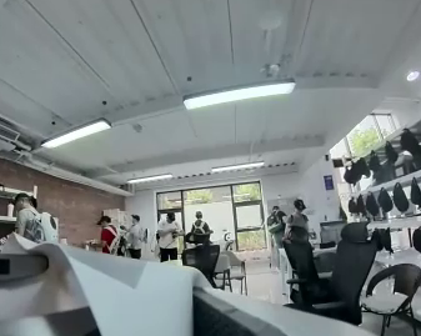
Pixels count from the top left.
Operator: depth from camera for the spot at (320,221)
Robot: ~15.7ft.
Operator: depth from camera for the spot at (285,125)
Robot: ~11.1ft.
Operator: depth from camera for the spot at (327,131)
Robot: ~11.9ft.
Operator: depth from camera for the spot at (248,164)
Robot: ~14.0ft.
